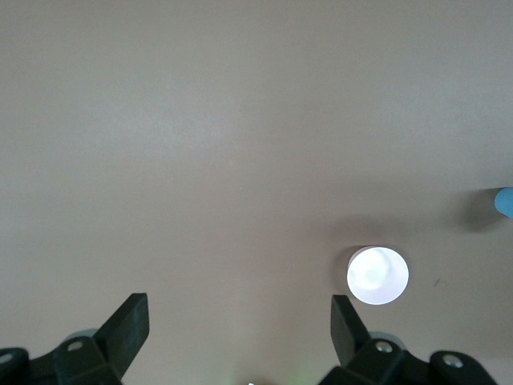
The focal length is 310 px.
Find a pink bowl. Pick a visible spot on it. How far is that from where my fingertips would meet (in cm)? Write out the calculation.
Where the fingertips would meet: at (239, 313), depth ≈ 16.4 cm
Pink bowl: at (377, 276), depth ≈ 63.9 cm
Ahead = object depth - fingertip depth = 63.9 - 16.4 = 47.5 cm
Right of the fingertips ≈ 25.4 cm
Down from the fingertips ≈ 10.3 cm
Distance = √(ahead² + right² + down²) = √(47.5² + 25.4² + 10.3²) = 54.8 cm
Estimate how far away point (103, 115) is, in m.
0.624
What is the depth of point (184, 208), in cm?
64.6
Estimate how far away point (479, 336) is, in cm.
65.6
